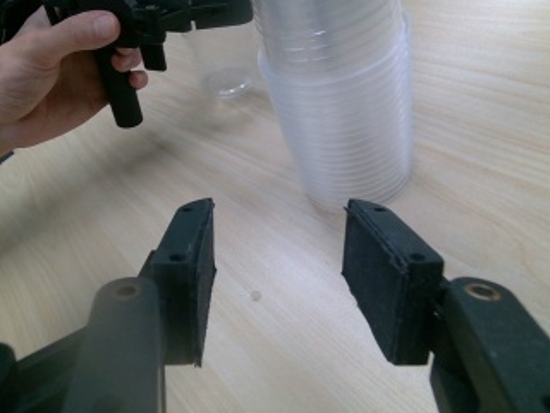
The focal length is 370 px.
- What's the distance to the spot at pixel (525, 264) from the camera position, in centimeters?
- 17.9 centimeters.
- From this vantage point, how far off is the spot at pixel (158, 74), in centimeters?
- 42.4 centimeters.
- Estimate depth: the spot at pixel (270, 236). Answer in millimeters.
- 230 millimeters.
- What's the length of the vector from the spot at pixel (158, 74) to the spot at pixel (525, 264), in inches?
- 15.4 inches.
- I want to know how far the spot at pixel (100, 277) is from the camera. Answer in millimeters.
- 250 millimeters.
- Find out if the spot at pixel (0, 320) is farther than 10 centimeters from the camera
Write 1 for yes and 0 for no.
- 1
